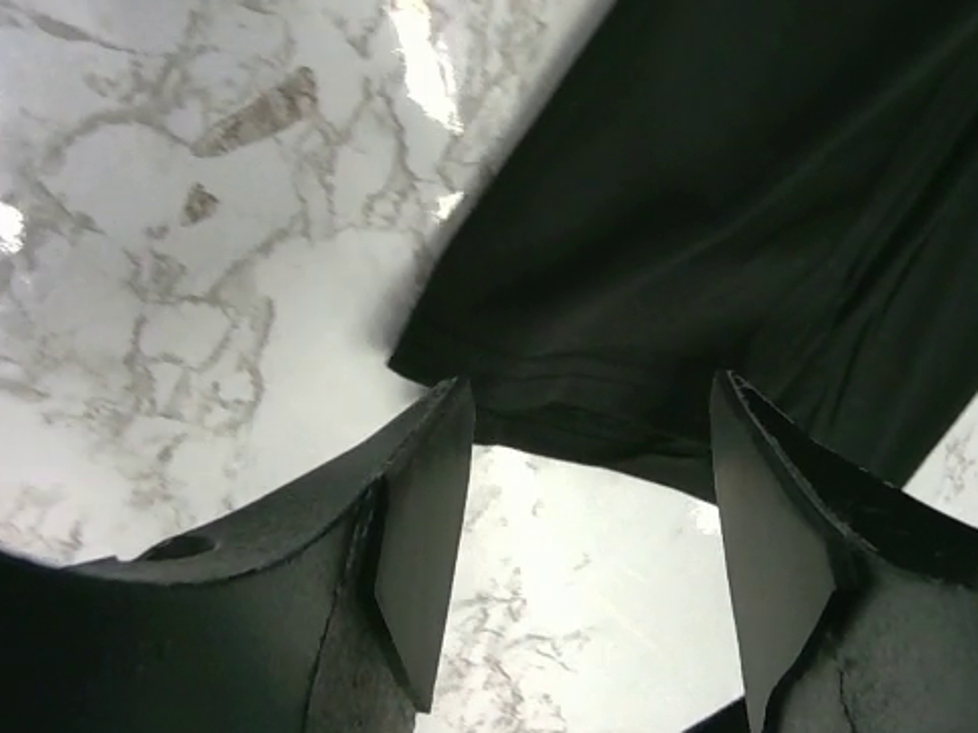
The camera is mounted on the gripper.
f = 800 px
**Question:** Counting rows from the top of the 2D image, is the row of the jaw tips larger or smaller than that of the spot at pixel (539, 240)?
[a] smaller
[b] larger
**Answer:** [b]

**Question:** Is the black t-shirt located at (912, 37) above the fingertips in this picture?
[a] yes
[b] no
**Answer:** [a]

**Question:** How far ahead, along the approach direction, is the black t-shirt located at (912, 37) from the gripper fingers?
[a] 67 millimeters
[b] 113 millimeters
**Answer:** [b]

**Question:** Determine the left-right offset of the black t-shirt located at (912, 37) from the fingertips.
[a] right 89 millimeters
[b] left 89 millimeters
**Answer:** [a]

